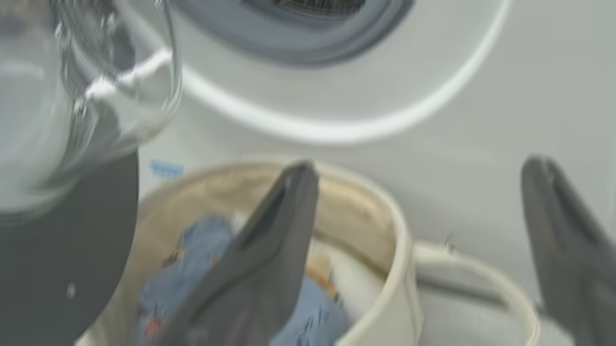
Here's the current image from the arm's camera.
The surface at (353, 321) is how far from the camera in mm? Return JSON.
{"result_mm": 517}

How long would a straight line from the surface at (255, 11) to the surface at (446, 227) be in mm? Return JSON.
{"result_mm": 288}

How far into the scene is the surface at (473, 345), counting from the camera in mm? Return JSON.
{"result_mm": 549}

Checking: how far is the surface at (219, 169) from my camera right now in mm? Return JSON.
{"result_mm": 589}

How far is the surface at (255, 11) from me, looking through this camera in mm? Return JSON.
{"result_mm": 521}

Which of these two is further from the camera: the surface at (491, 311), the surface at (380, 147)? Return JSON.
{"result": "surface at (491, 311)"}

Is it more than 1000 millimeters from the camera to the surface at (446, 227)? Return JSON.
{"result": false}

